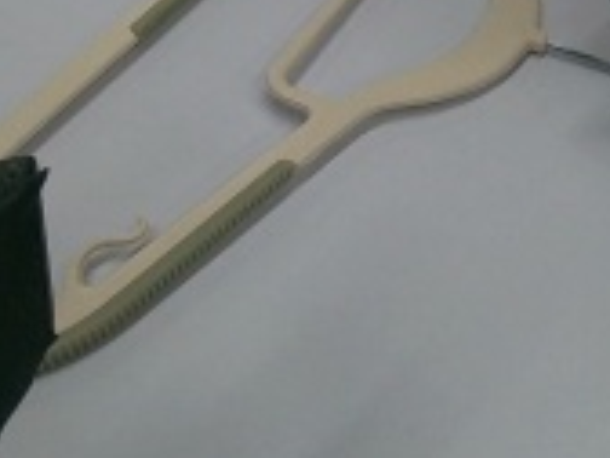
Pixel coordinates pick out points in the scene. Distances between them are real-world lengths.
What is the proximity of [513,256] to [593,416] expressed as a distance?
0.156 ft

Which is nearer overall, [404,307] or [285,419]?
[285,419]

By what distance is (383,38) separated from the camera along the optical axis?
27.8cm

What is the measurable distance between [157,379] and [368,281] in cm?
6.0

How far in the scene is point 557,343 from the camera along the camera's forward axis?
0.667 ft

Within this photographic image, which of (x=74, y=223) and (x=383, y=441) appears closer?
(x=383, y=441)

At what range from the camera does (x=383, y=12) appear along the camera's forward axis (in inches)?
11.30

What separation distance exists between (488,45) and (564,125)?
0.041 metres

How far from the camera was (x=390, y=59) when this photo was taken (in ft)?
0.886

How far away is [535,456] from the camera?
0.184 m

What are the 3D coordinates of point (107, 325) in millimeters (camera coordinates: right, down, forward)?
(-48, 23, 194)

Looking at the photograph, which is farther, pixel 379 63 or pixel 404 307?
pixel 379 63

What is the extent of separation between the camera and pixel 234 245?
0.217 metres

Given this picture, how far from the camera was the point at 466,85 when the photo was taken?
0.259 metres

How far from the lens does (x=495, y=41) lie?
27.4 centimetres

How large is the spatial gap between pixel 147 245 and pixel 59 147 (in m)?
0.047

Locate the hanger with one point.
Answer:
[314, 1]

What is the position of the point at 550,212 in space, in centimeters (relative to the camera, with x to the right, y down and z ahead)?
(7.2, -0.5, 23.1)
